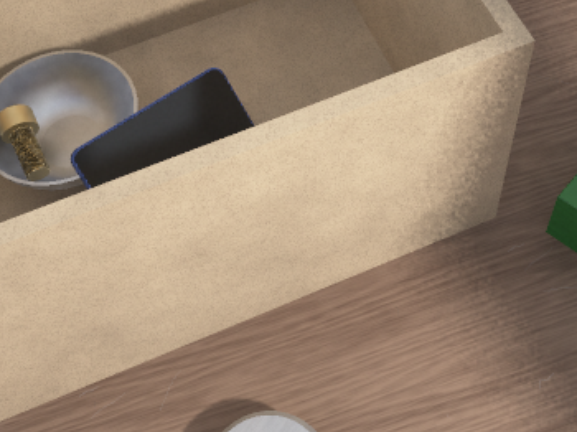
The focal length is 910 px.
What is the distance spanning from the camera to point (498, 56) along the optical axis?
20.15 inches

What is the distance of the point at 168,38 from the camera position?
81.5 centimetres

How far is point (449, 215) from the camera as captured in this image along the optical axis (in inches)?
26.33

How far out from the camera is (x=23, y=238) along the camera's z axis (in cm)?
48.5

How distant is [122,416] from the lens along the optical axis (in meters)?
0.661

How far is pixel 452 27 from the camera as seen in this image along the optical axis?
0.594 metres

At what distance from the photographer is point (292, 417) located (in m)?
0.615

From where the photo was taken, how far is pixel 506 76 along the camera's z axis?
53.4 centimetres

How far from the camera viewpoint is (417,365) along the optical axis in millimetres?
658
